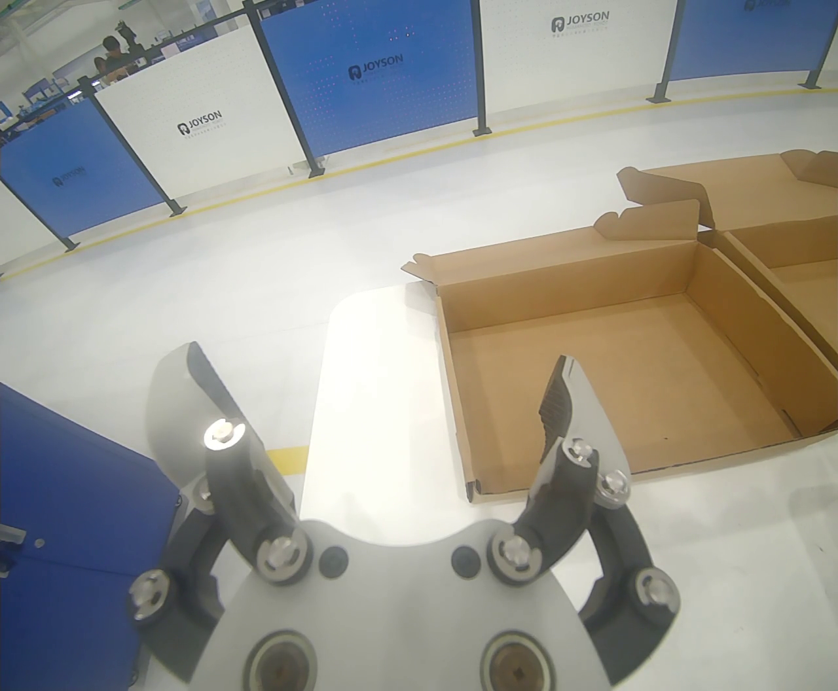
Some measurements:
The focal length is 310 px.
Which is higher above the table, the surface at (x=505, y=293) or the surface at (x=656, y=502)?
The surface at (x=505, y=293).
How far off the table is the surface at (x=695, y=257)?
4.8 cm.
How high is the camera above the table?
31.8 cm.
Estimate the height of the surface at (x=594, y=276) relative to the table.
4.5 cm.
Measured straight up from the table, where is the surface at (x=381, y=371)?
0.0 cm.
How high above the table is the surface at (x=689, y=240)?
6.3 cm.
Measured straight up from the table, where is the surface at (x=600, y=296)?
1.8 cm.
